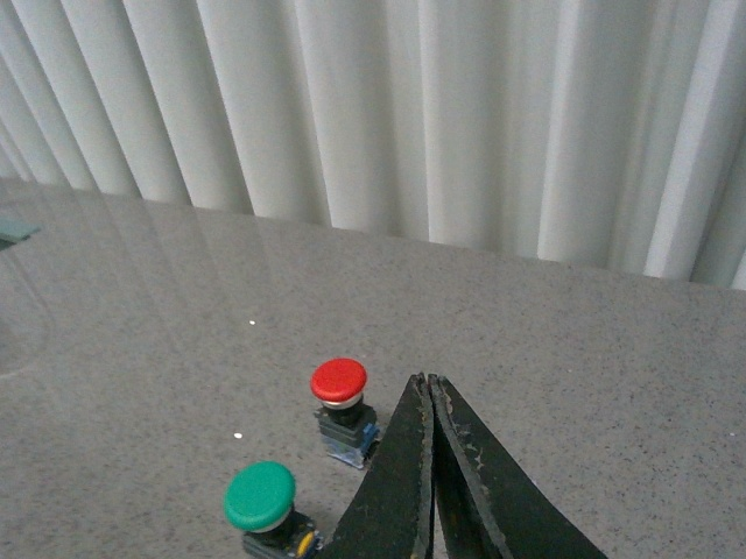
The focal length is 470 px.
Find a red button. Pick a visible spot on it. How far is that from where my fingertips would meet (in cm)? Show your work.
Where the fingertips would meet: at (409, 389), depth ≈ 10.0 cm
Red button: at (338, 381), depth ≈ 30.8 cm
Ahead = object depth - fingertip depth = 30.8 - 10.0 = 20.8 cm
Right of the fingertips ≈ -3.1 cm
Down from the fingertips ≈ 4.1 cm
Total distance = √(ahead² + right² + down²) = √(20.8² + (-3.1)² + 4.1²) = 21.4 cm
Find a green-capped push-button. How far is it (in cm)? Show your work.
Location: (260, 494)
Edge pixels: (225, 496), (294, 496)
Size in the image = 294 - 225 = 69 px
Physical size ≈ 3.7 cm
Depth = focal length · physical size / size in the image = 470 · 3.7 / 69 = 25.2 cm
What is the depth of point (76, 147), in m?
0.891
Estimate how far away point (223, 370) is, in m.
0.446
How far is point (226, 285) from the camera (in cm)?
58.1
